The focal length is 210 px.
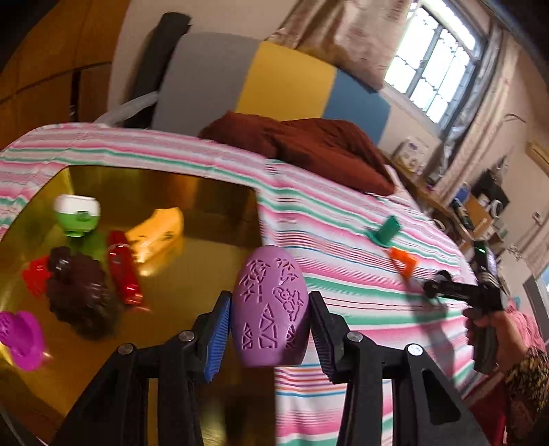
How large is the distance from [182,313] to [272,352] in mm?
105

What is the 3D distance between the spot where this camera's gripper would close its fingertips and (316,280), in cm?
12.1

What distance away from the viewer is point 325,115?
2.665 feet

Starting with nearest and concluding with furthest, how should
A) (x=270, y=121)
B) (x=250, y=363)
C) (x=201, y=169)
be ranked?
(x=250, y=363), (x=201, y=169), (x=270, y=121)

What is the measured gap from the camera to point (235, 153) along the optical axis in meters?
0.393

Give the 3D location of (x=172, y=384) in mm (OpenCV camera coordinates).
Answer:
(-29, 44, 48)

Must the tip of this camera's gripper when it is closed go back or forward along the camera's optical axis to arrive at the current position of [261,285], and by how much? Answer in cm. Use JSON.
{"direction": "back", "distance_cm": 2.4}

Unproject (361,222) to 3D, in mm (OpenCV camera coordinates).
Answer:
(177, -32, 381)

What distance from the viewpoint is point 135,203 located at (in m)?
0.219

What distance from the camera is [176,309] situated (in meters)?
0.160

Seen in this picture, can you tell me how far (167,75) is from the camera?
62.4 centimetres

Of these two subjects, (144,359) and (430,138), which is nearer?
(144,359)

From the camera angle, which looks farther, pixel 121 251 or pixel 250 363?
pixel 121 251

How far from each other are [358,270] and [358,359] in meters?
0.238

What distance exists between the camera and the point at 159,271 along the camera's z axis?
17.7 cm

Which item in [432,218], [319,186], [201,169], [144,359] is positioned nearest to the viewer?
[144,359]

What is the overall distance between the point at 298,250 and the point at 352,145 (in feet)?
1.517

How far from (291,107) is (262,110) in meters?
0.125

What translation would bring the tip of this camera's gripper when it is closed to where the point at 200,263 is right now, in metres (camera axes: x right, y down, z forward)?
(-0.068, -0.011, 0.069)

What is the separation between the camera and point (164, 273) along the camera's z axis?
0.178 metres

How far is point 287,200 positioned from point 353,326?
213 mm

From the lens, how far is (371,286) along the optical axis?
265 mm

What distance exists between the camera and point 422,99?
3.310 ft

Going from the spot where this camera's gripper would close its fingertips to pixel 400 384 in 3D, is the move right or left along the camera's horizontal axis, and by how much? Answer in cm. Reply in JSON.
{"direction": "right", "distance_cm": 4.8}

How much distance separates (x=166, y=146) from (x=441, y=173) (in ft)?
5.821

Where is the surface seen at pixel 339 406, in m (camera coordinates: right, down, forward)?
(0.063, 0.150, 0.138)
